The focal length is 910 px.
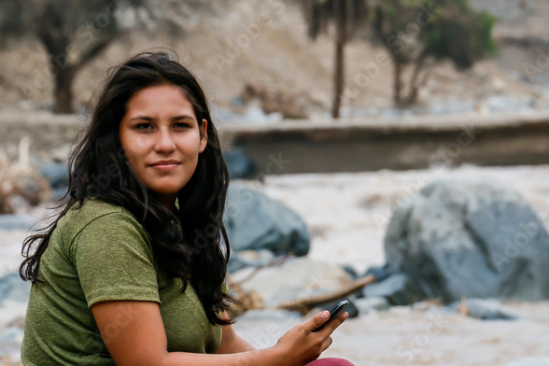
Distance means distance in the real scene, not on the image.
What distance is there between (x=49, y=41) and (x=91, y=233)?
20.0 meters

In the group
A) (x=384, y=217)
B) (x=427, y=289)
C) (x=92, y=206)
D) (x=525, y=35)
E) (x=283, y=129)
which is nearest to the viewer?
(x=92, y=206)

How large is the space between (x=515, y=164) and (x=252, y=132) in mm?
4333

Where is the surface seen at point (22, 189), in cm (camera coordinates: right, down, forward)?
(-344, 9, 1268)

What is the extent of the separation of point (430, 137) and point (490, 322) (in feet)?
28.0

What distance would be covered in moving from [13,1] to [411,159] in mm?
9886

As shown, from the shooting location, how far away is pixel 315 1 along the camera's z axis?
2433cm

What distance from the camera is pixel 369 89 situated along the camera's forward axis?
35081 millimetres

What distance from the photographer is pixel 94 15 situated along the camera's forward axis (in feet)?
67.1

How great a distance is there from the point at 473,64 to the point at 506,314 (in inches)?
1188

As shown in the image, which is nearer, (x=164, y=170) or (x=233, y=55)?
(x=164, y=170)

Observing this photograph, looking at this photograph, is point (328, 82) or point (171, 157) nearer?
point (171, 157)

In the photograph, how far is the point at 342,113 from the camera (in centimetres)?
3010

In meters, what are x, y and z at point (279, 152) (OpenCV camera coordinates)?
(0.09, -0.50, 15.13)

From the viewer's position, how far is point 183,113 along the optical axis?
213cm

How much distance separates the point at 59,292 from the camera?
2004 mm

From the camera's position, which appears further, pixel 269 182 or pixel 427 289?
pixel 269 182

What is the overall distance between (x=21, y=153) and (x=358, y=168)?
17.6 feet

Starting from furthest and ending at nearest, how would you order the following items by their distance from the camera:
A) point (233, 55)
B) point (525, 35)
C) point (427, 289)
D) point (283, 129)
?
point (525, 35), point (233, 55), point (283, 129), point (427, 289)

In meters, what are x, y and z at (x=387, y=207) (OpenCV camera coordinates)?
(1.62, 0.35, 12.95)

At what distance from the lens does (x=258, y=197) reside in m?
9.34

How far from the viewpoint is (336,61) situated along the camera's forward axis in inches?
986

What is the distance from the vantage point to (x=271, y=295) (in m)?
7.26
